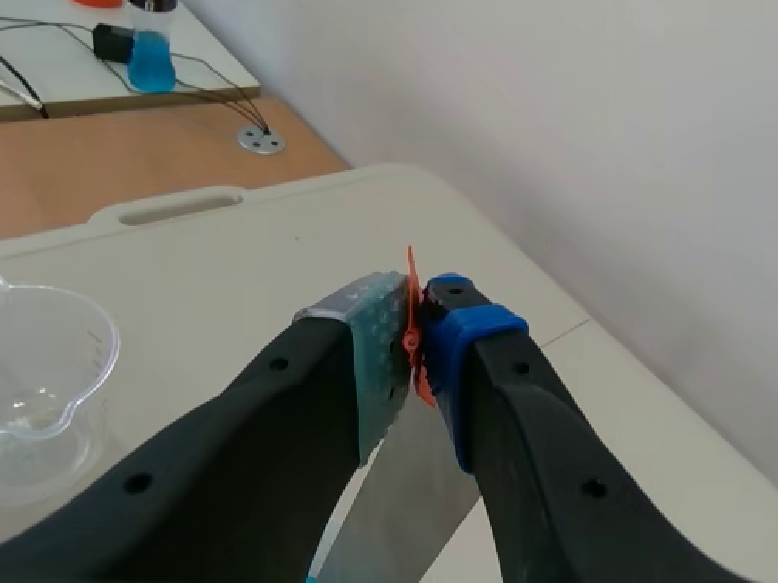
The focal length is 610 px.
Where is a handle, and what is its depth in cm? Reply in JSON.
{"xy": [166, 207], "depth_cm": 50.8}
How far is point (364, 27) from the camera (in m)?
0.872
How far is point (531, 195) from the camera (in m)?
0.761
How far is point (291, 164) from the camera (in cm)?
94.3
